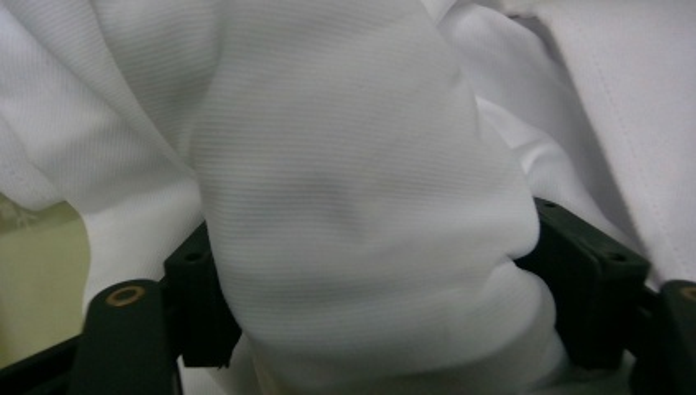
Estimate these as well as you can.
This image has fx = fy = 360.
How far off is point (658,94) from whoever took this picture? A rough figure will do. -> 8 centimeters
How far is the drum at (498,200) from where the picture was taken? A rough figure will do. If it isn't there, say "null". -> null
Where in the image can you see a white cloth? If it isn't there, say "null". -> (354,214)
